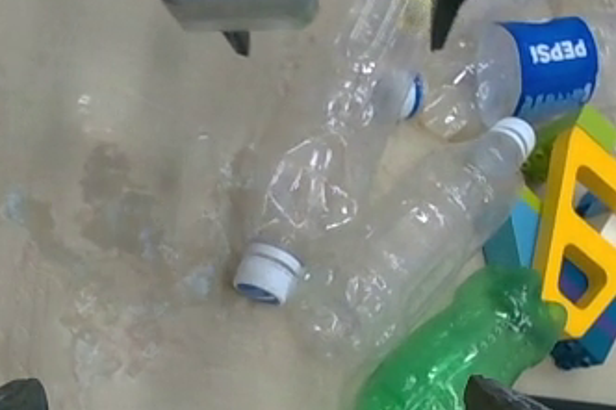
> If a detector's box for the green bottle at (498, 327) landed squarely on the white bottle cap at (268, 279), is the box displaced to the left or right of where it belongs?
left
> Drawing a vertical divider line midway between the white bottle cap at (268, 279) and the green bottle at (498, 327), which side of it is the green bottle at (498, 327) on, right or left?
right
